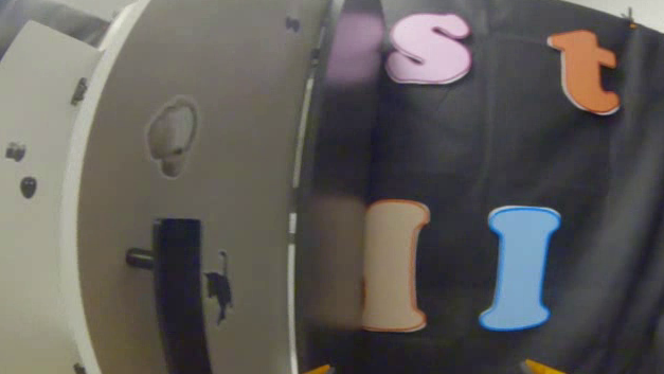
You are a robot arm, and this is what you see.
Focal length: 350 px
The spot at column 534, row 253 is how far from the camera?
Roughly 60.1cm.
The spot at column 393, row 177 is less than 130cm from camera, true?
Yes
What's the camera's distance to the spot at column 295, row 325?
Looks like 33.7cm.
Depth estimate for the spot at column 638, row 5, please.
That's 69.9cm.
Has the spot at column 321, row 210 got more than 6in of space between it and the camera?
Yes
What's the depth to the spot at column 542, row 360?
Depth: 56.8cm.
